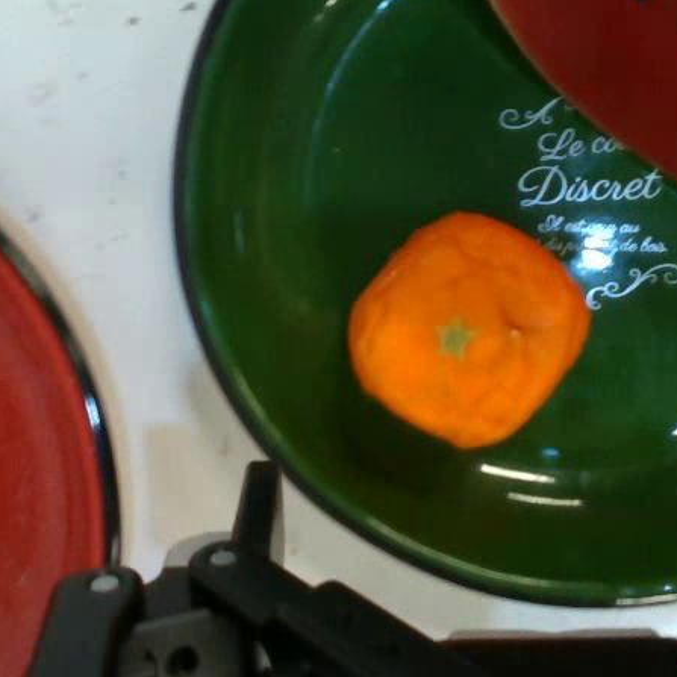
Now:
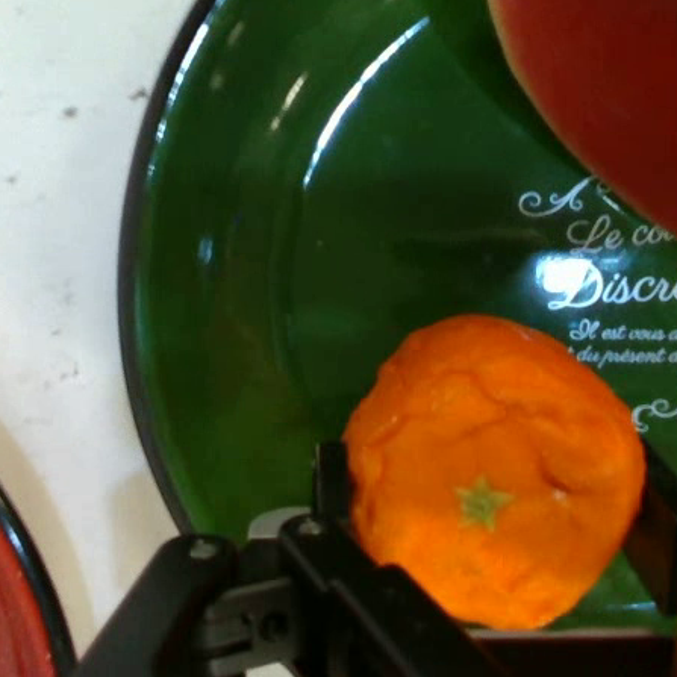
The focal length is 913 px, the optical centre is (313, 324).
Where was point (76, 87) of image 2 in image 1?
[139, 0]
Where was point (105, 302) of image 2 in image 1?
[152, 179]
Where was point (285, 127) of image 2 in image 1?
[305, 35]
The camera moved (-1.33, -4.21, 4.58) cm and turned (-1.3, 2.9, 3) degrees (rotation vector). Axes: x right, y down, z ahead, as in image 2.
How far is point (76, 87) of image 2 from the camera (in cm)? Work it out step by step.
In image 1: (139, 0)
Lens distortion: small
Corrected for the turn = (139, 0) rotated by (1.3, -2.9, -3) degrees = (71, -16)
Parallax in y = -16 - 87 = -103 px
Pixels from centre = -16 - 324 = -340 px
Depth = (focal length * move down - pixels from centre * move ahead) / parallax = (913 * (-4.21) - (-340) * 4.58) / (-103) = (-3843.73 - (-1557.2)) / (-103) = -2286.53 / (-103) = 22.2 cm
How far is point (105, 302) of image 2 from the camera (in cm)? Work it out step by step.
In image 1: (152, 179)
Lens distortion: small
Corrected for the turn = (152, 179) rotated by (1.3, -2.9, -3) degrees = (95, 166)
Parallax in y = 166 - 302 = -136 px
Pixels from centre = 166 - 324 = -158 px
Depth = (focal length * move down - pixels from centre * move ahead) / parallax = (913 * (-4.21) - (-158) * 4.58) / (-136) = (-3843.73 - (-723.64)) / (-136) = -3120.09 / (-136) = 22.9 cm
